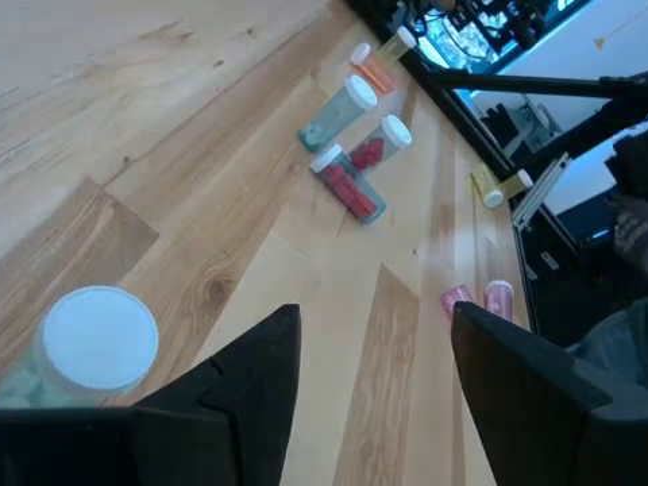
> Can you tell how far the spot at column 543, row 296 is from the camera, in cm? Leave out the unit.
84
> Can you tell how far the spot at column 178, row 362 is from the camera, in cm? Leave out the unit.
18
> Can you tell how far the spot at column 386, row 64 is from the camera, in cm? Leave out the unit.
61
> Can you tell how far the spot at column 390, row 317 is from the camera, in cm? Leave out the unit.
31
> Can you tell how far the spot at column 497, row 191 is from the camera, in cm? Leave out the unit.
63
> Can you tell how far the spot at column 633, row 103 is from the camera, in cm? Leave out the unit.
61
